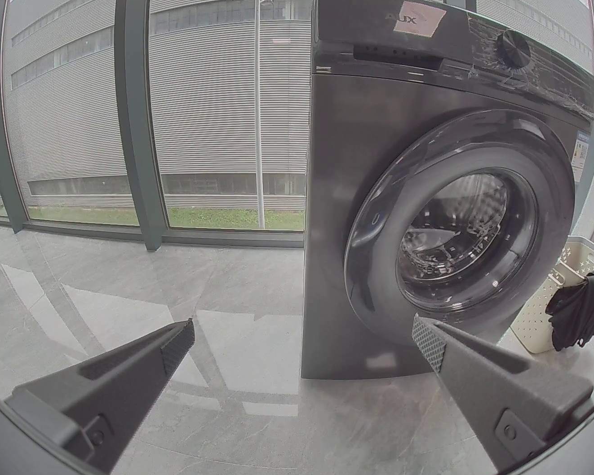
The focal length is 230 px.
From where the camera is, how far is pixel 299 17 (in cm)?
70.9

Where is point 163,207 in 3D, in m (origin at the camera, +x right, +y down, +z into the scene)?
(-0.729, -0.148, 1.163)

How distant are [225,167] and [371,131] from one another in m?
0.926

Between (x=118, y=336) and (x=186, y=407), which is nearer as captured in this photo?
(x=186, y=407)

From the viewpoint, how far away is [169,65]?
80.9 cm

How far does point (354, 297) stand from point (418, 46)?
381mm

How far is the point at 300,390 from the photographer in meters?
0.593

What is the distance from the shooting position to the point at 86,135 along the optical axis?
3.103 feet

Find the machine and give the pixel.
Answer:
(444, 194)

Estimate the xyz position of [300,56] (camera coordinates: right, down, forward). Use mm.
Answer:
(15, -752, 801)

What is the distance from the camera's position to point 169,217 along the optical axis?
47.72 inches

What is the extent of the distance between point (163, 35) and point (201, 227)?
3.271 ft

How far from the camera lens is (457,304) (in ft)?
1.451

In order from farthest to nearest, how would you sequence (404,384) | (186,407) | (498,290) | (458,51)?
(404,384) → (186,407) → (498,290) → (458,51)

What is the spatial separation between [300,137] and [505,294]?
938 millimetres

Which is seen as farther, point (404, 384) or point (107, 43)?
point (107, 43)

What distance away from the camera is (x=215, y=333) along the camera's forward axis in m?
0.746

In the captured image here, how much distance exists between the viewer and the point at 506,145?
271 millimetres
